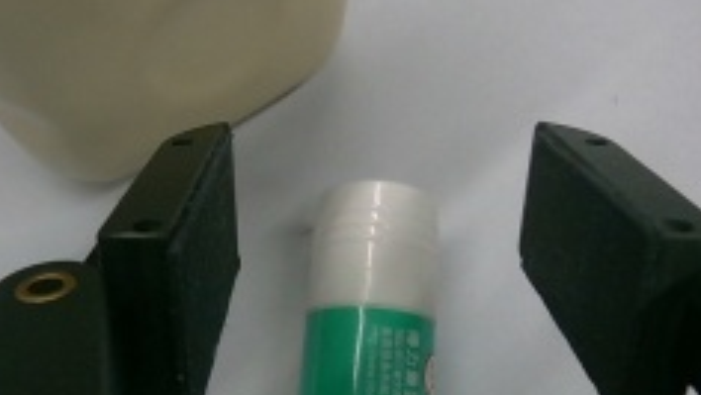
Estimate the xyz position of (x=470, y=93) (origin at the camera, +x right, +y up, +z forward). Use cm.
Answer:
(3.1, 2.7, 16.7)

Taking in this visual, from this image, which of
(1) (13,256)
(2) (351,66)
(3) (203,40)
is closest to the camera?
(3) (203,40)

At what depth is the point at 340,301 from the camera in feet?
0.390

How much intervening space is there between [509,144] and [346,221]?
0.182 ft

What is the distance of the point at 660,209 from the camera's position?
0.264 ft

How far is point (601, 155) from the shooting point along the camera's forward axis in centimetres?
9.4

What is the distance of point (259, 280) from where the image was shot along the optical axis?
0.144 m

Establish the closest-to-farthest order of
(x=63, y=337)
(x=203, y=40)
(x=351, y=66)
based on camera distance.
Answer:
(x=63, y=337) < (x=203, y=40) < (x=351, y=66)

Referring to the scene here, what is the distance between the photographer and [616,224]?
83mm

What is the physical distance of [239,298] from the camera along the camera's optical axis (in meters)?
0.143

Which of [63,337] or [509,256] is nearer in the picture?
[63,337]

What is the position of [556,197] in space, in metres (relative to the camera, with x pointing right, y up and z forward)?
(0.031, 0.000, 0.099)

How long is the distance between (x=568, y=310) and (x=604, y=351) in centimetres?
1.0

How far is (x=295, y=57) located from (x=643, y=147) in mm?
88

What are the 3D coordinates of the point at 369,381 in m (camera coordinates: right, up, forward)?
(0.003, -0.032, 0.111)

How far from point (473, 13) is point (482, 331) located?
0.088 metres

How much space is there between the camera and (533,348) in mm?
139

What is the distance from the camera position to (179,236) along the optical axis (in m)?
0.077

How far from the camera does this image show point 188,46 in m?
0.119

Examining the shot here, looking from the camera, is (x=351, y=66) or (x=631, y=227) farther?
(x=351, y=66)

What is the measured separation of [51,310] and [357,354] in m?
0.057

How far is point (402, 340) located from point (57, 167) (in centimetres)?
8.3

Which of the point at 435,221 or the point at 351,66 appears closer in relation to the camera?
the point at 435,221
